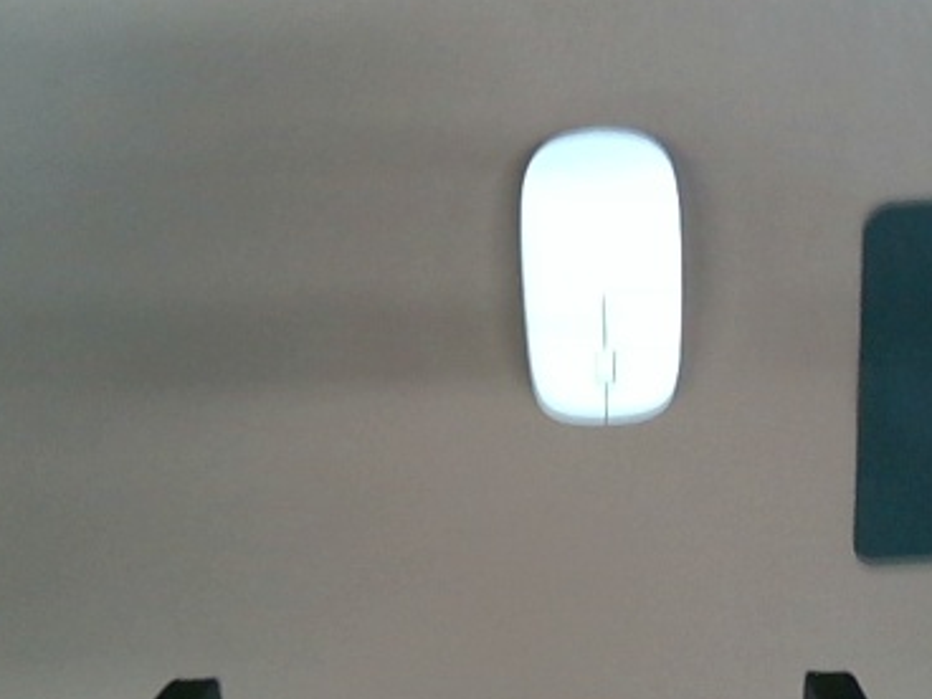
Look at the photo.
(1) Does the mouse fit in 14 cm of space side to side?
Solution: yes
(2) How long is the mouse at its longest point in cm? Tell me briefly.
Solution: Estimated 11.6 cm.
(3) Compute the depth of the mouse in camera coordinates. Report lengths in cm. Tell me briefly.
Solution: 36.7 cm from the camera.
